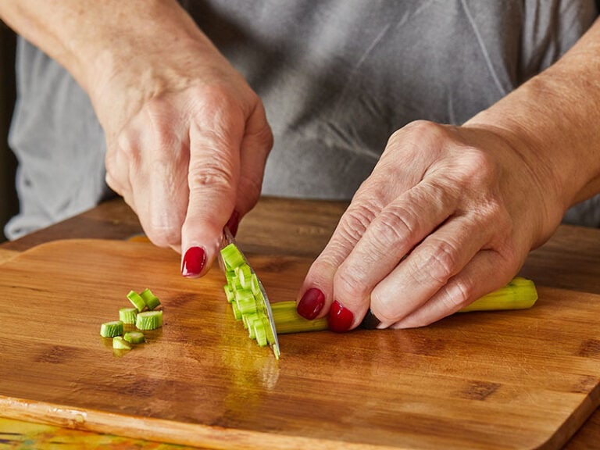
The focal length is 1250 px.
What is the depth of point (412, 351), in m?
0.628
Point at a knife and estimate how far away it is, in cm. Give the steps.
Pixel: (259, 299)
Edge pixels: (225, 226), (278, 358)
Size in pixels = sqrt((278 - 225)**2 + (358 - 226)**2) = 142 px
Real size ~ 7.2 cm
Distance = focal length * real size / size in pixels = 1250 * 7.2 / 142 = 63.4 cm
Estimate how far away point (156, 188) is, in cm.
71.2
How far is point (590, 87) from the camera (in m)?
0.745
